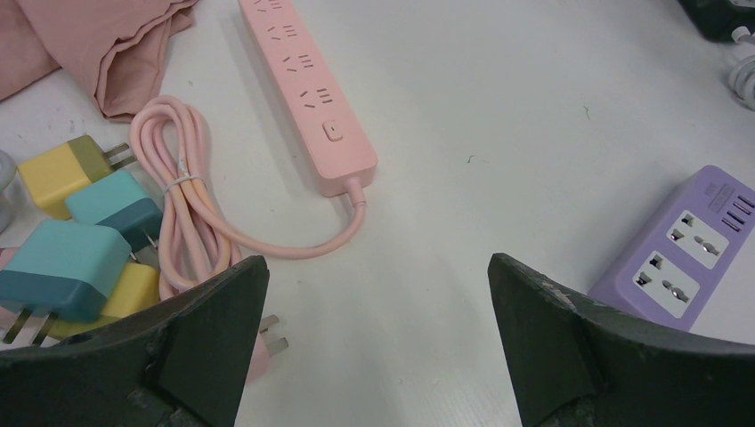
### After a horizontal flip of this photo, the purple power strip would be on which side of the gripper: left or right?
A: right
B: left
B

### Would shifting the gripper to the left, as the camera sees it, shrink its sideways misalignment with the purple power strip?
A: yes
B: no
B

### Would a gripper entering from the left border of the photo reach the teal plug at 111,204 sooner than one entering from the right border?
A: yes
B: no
A

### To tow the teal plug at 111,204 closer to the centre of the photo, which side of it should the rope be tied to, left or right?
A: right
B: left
A

